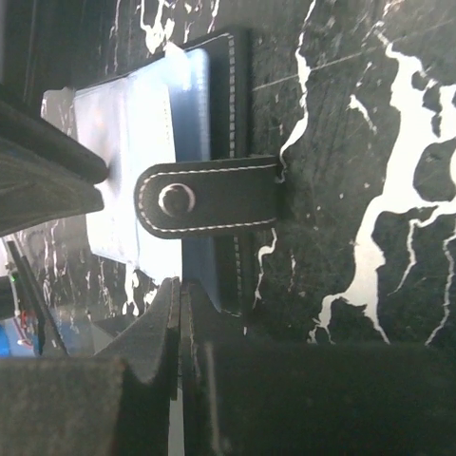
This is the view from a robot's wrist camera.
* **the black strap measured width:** 0.022 m.
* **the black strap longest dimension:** 0.043 m.
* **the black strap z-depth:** 0.124 m.
